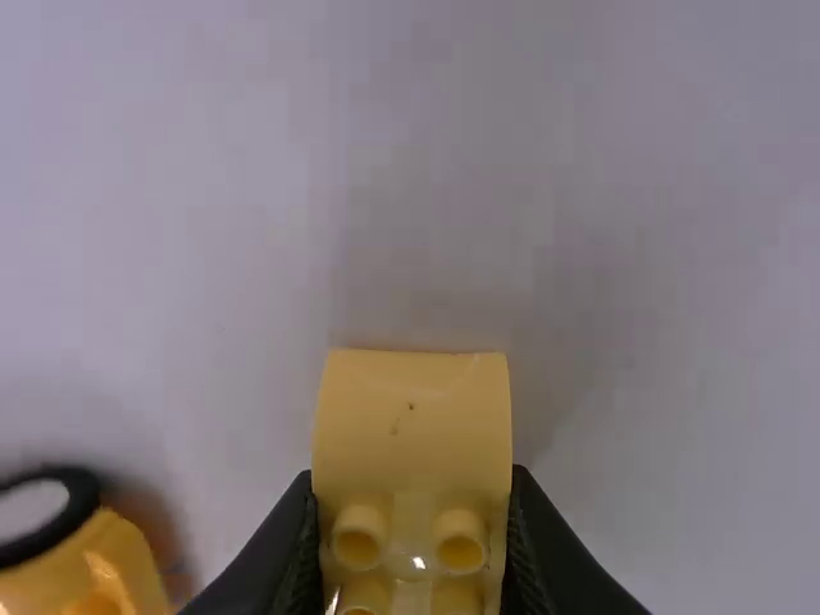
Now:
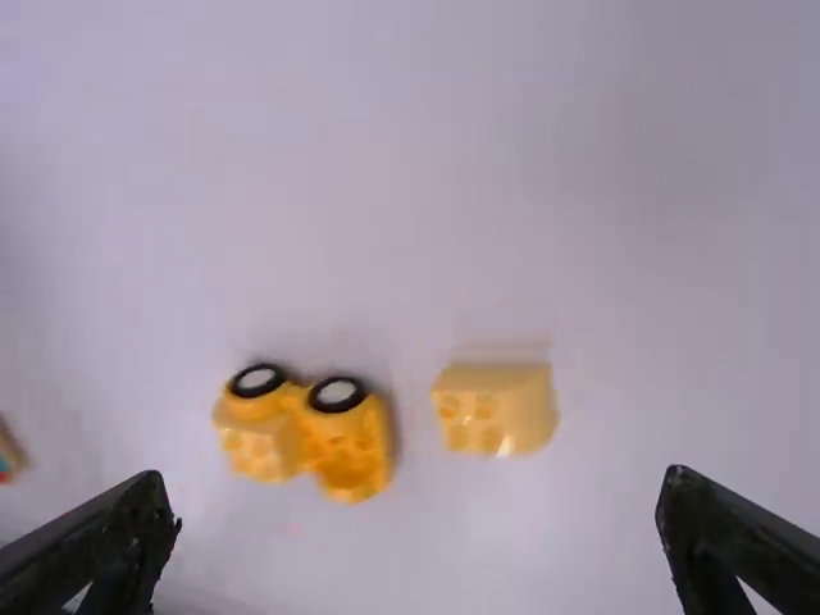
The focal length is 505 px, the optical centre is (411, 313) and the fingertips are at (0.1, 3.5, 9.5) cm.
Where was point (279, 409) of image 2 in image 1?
out of view
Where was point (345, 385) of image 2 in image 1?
[48, 489]
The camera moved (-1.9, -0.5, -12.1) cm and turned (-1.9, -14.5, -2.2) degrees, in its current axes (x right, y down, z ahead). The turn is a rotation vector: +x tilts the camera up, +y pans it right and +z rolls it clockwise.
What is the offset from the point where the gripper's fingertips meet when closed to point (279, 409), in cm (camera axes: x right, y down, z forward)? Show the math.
Same point in image 1: out of view, so can't triangulate
Depth ≈ 25.0 cm
Right of the camera = (x - centre x) × depth / focal length = (279 - 411) × 25.0 / 505 = -6.5 cm
Down from the camera = (y - centre y) × depth / focal length = (409 - 313) × 25.0 / 505 = 4.8 cm
Offset = (right, down, depth) - fingertips = (-6.5, 4.8, 25.0) - (0.1, 3.5, 9.5) = (-6.6, 1.3, 15.5) cm
Would the fingertips close on that exact spot? no
